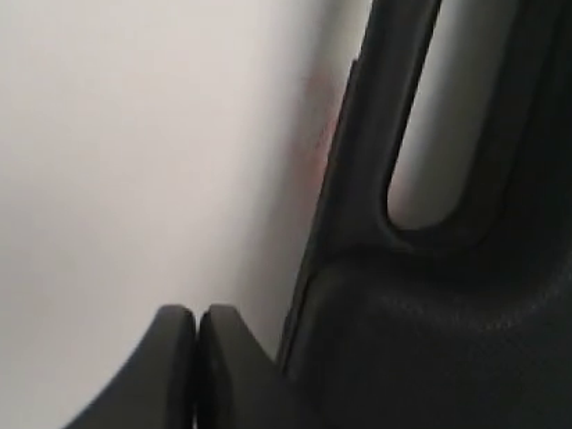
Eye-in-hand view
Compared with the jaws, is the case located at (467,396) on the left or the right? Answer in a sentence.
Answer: In the photo, the case located at (467,396) is found to the right of the gripper.
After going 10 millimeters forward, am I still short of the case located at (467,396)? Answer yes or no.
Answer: yes
